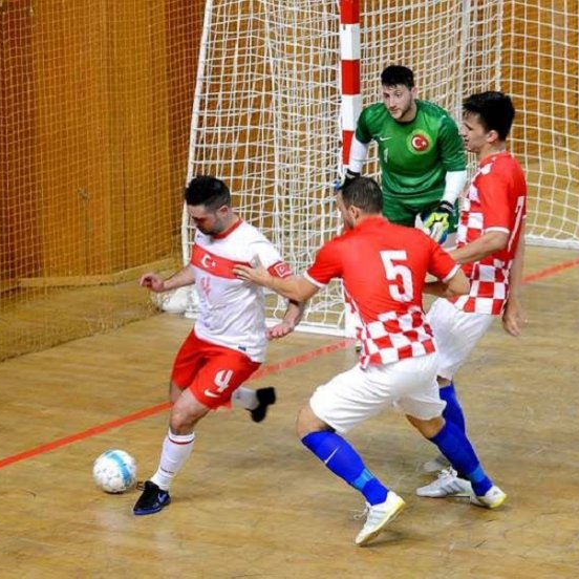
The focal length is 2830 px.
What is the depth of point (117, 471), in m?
14.121
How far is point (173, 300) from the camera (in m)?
20.972
